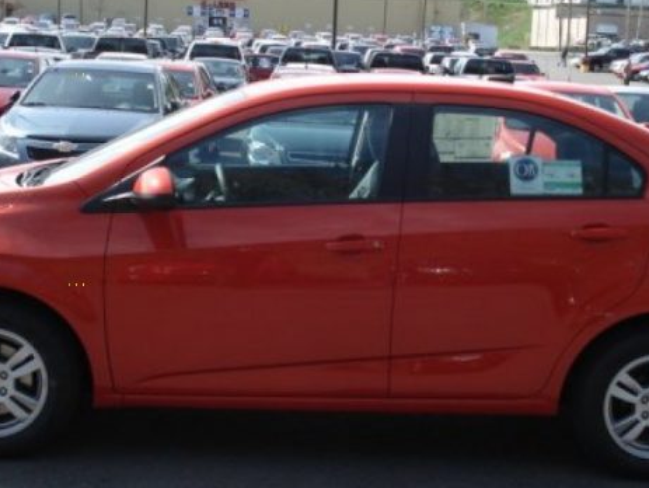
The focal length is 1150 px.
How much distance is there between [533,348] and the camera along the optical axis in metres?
5.08

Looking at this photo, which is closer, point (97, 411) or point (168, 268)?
point (168, 268)

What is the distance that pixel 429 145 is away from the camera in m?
5.13

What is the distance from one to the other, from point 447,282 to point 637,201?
0.94 m

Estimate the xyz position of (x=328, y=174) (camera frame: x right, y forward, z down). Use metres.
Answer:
(0.02, 5.10, -0.31)

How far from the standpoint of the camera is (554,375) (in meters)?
5.11

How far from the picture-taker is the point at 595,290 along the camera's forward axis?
5.05m

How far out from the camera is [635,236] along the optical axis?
200 inches

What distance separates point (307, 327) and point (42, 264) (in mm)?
1162

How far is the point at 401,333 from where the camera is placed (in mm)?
5034

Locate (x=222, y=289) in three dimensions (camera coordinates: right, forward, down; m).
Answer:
(-0.44, 4.97, 0.20)

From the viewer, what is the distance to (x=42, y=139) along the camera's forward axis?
11.4 meters

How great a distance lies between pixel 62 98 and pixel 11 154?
1488 mm

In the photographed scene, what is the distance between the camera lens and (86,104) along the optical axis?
1262 centimetres

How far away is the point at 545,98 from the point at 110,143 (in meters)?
2.15

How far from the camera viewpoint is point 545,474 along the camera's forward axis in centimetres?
527

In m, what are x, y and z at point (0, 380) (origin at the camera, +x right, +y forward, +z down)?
(-1.41, 5.06, 0.59)

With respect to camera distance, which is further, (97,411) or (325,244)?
(97,411)

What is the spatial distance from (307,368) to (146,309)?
0.74 meters

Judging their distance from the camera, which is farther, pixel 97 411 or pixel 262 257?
pixel 97 411

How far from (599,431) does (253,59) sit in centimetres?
2961
